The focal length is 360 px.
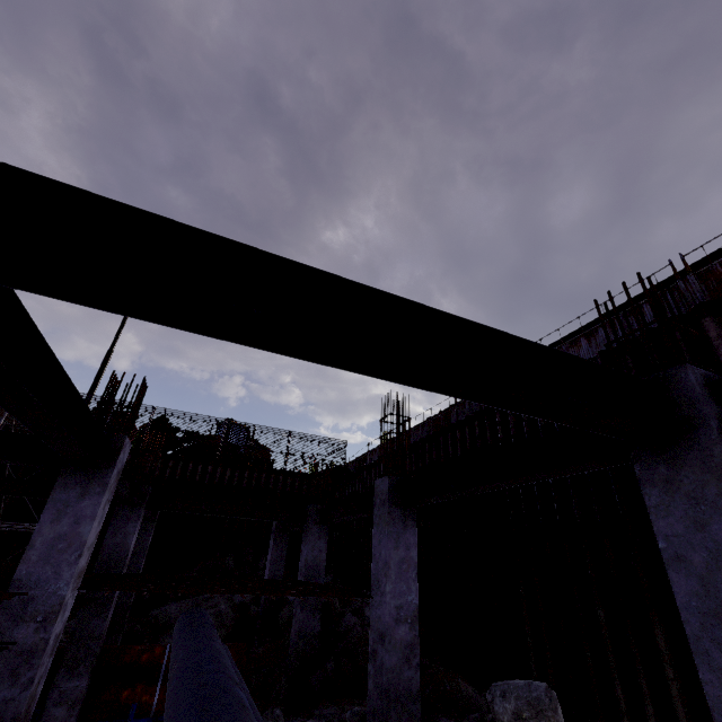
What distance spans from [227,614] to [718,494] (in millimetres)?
16771

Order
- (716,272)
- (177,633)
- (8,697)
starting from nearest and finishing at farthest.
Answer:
1. (8,697)
2. (177,633)
3. (716,272)

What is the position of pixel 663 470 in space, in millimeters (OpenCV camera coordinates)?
(2319, 842, 2764)

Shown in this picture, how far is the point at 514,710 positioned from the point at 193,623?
4832mm

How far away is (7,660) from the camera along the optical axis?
403cm

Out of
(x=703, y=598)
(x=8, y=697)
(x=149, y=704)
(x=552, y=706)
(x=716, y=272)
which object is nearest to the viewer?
(x=703, y=598)

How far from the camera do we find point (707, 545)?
2.43 m

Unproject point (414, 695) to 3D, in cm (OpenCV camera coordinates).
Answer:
(81, 506, 546)

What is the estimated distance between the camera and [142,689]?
8.40 meters

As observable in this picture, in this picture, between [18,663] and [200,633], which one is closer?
[18,663]

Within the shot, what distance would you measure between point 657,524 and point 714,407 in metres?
0.97

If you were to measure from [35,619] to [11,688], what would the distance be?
62 centimetres

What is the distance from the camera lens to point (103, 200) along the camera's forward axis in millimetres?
1579

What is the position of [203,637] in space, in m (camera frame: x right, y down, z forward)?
(-2.06, 3.62, 4.72)

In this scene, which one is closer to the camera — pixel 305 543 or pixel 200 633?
pixel 200 633

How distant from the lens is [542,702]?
464cm

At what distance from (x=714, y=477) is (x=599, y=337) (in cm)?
1030

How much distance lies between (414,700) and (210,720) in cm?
443

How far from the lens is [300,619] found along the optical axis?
9.52 meters

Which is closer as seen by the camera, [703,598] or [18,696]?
[703,598]

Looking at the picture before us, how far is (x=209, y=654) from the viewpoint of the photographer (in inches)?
155

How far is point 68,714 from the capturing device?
725cm

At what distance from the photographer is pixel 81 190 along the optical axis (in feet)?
5.11
